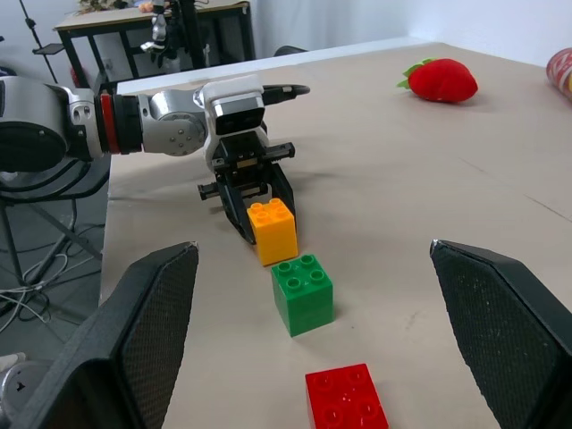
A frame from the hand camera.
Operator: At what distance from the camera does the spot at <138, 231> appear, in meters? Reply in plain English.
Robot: Looking through the camera, the spot at <138, 231> is about 0.329 m away.
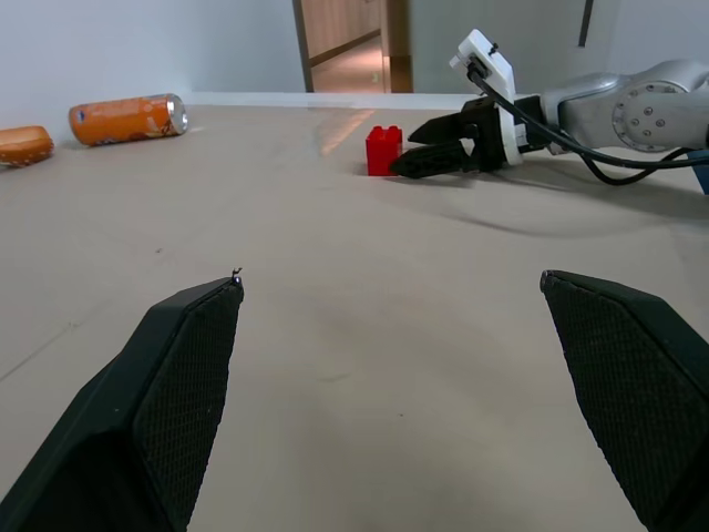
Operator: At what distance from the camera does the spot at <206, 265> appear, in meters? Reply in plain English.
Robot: Looking through the camera, the spot at <206, 265> is about 0.324 m away.
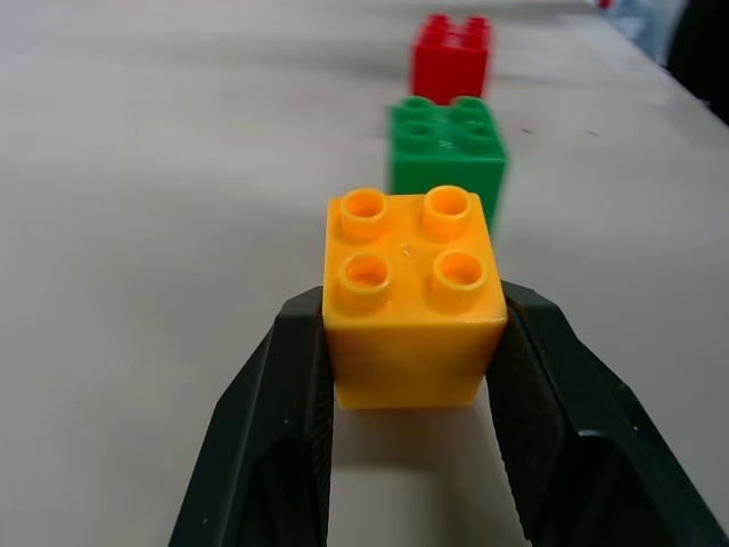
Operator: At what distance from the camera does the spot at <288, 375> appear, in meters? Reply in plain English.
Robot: Looking through the camera, the spot at <288, 375> is about 0.065 m away.
